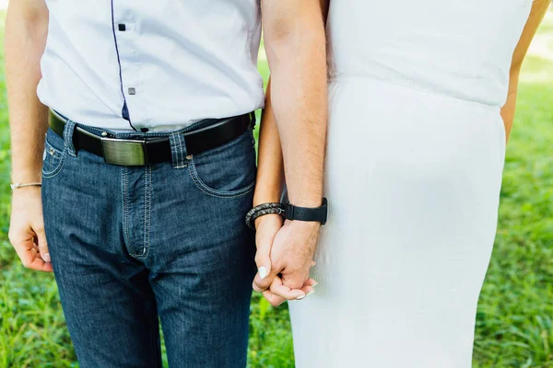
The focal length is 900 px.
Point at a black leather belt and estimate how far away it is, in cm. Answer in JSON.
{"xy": [153, 144], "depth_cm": 145.2}
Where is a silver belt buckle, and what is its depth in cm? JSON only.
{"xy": [124, 152], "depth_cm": 145.3}
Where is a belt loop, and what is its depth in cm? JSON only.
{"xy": [69, 137], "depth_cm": 149.2}
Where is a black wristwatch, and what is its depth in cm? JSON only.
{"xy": [307, 212], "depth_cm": 146.6}
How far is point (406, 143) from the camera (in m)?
1.41
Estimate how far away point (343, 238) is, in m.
1.50
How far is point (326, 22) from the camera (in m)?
1.49
